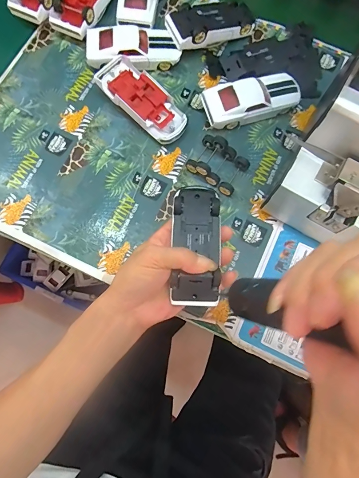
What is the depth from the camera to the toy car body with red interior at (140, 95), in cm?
41.5
